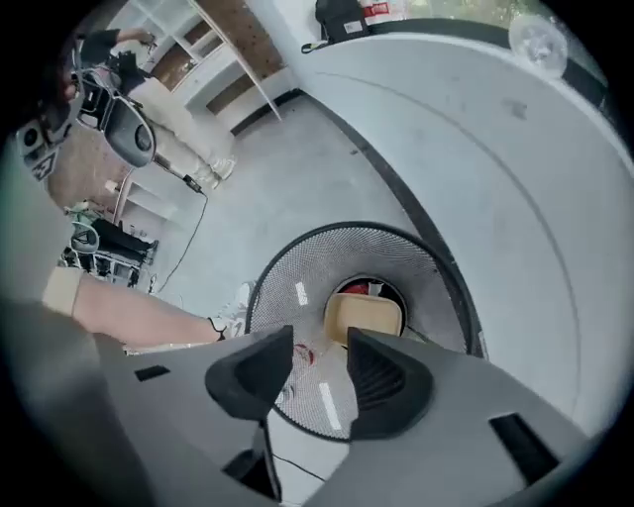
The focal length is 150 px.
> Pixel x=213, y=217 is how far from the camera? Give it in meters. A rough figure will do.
That's 0.81 m.
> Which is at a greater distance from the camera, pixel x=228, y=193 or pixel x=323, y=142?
I think pixel x=228, y=193.
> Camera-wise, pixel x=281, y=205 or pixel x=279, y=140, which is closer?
Should be pixel x=281, y=205.
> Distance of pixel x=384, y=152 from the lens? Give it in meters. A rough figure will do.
0.35 m.
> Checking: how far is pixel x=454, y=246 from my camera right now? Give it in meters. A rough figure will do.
Somewhere near 0.23 m.
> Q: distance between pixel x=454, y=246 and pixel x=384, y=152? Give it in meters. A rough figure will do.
Close to 0.30 m.
